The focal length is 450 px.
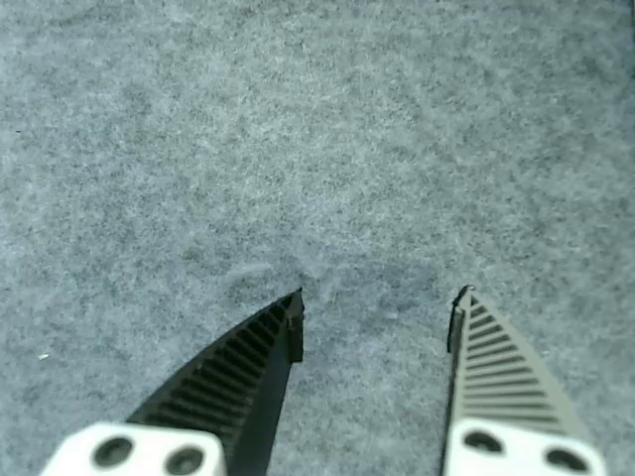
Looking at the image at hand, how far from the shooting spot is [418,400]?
131 millimetres

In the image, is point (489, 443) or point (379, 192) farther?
point (379, 192)

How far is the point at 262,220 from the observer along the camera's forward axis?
144mm

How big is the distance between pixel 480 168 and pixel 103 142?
0.411 ft

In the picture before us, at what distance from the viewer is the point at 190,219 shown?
147 mm

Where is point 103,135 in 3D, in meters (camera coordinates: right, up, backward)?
(-0.073, 0.035, -0.156)

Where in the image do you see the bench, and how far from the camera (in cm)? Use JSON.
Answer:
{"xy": [298, 118], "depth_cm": 14.6}

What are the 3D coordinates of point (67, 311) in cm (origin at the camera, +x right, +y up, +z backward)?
(-8.2, -2.5, -15.0)

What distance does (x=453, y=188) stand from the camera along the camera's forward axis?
13.7 centimetres

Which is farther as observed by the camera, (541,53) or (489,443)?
(541,53)

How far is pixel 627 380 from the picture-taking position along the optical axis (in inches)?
4.84

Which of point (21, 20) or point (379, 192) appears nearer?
point (379, 192)

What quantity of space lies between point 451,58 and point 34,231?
151 millimetres

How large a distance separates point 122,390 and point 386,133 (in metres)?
0.117

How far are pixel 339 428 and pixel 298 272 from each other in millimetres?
48

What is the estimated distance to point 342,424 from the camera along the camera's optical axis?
0.133 meters

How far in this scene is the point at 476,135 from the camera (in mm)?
137

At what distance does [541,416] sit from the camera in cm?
7.8
